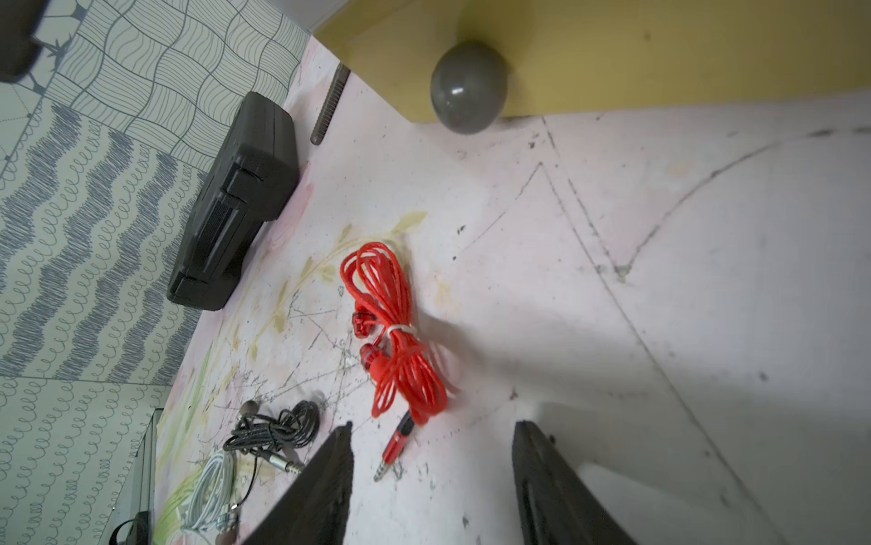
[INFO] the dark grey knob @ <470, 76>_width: 0.028 meters
